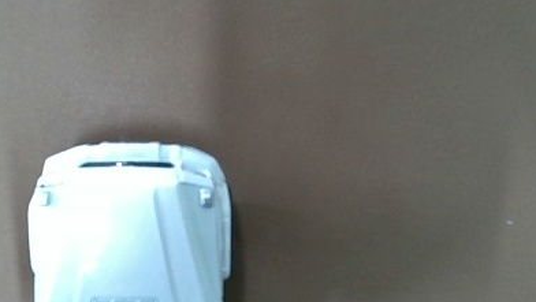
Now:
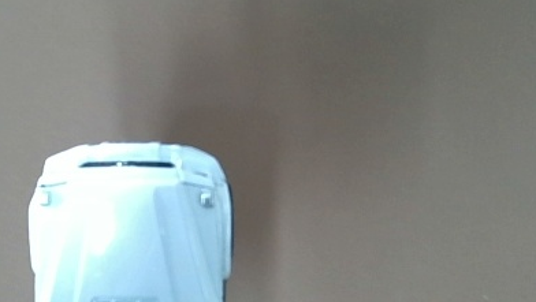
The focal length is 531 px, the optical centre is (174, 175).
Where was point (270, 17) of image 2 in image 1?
out of view
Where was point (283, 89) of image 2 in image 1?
out of view
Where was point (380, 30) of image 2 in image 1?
out of view
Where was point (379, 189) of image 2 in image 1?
[333, 18]
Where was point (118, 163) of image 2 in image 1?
moved
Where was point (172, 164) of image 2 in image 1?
moved
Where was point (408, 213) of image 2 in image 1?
[382, 67]
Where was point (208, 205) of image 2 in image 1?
moved
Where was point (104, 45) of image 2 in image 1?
out of view
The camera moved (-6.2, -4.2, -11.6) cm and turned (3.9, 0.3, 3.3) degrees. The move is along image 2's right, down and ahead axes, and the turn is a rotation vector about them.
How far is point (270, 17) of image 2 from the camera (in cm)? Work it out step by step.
Same point in image 1: out of view, so can't triangulate
Estimated depth ≈ 25.5 cm
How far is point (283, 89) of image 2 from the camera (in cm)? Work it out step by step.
Same point in image 1: out of view, so can't triangulate
Estimated depth ≈ 26.0 cm
